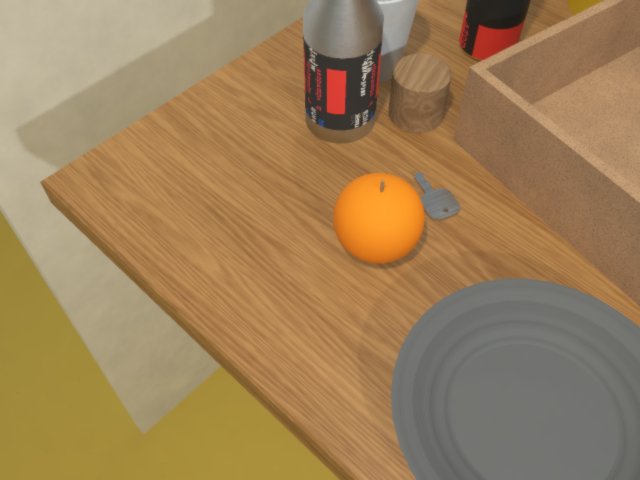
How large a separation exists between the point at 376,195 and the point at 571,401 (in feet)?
0.578

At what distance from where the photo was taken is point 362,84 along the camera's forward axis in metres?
0.495

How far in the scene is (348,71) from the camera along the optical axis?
0.480 meters

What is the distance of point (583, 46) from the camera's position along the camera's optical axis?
1.786 ft

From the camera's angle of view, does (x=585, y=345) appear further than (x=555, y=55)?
No

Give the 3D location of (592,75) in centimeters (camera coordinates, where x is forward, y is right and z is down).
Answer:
(58.4, 24.2, -14.6)

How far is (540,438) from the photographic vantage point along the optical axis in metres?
0.391

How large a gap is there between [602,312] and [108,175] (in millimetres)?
375

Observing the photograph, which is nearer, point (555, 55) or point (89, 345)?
point (555, 55)

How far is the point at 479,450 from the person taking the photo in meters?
0.386

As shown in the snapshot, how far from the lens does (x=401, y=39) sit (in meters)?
0.549

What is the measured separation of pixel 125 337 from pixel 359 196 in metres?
0.702

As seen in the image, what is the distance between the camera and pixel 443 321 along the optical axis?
421mm

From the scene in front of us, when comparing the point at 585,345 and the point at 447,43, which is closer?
the point at 585,345

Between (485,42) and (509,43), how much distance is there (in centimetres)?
2.2

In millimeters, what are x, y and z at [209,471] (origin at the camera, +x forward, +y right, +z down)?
(1225, -206, 432)

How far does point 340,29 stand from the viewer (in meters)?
0.455

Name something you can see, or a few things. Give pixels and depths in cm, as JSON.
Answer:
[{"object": "cylinder", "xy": [419, 92], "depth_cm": 51.0}]
